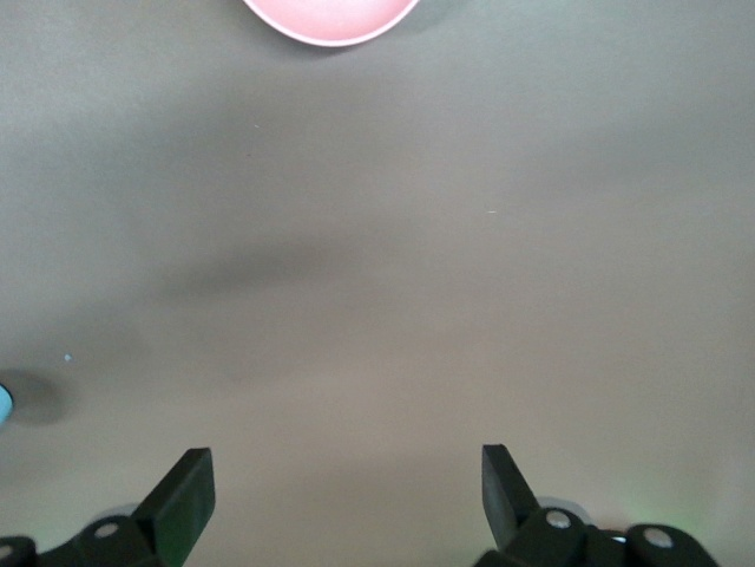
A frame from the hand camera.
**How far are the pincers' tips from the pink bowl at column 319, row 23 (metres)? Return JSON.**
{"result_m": 0.267}

